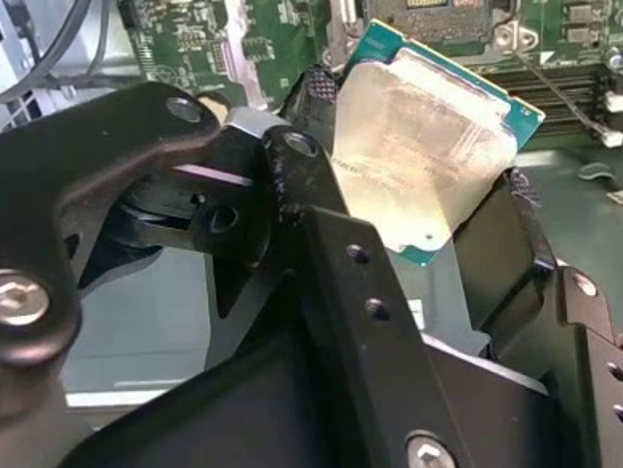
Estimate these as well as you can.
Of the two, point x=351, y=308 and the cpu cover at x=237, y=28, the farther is the cpu cover at x=237, y=28.
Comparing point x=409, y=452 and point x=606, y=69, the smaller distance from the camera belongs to point x=409, y=452.
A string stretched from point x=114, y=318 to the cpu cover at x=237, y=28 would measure 5.1 inches.
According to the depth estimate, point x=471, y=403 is 3.2 inches from the camera.
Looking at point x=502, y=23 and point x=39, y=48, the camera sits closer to point x=502, y=23.
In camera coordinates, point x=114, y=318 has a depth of 10.9 inches.
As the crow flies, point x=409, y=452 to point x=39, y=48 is 12.8 inches.
